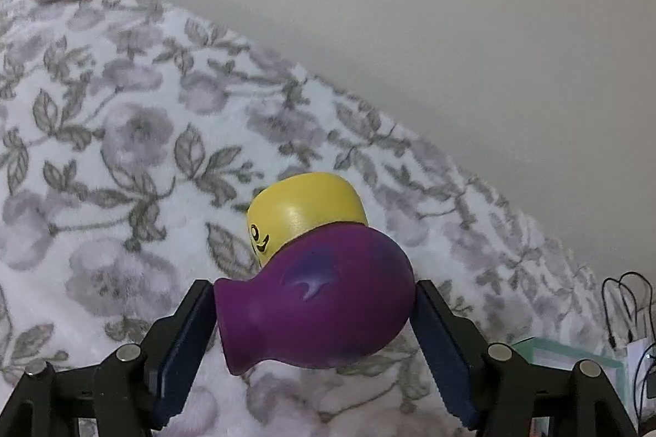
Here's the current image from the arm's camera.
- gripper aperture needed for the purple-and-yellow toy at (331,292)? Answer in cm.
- Around 6.2 centimeters, I'd say.
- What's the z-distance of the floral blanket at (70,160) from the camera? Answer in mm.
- The camera is 207 millimeters from the floral blanket at (70,160).
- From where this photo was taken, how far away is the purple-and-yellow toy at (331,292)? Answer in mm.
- The purple-and-yellow toy at (331,292) sits about 91 millimeters away.
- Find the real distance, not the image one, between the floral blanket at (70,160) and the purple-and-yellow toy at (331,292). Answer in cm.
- That's roughly 22.5 centimeters.
